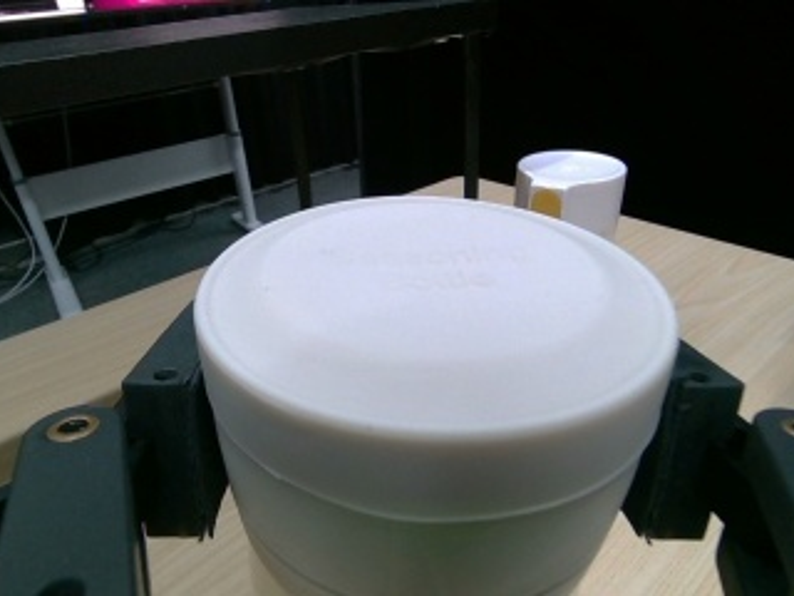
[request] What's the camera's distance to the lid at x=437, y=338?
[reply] The camera is 6.5cm from the lid at x=437, y=338.
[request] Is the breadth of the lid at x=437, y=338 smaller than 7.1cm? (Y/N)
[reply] Y.
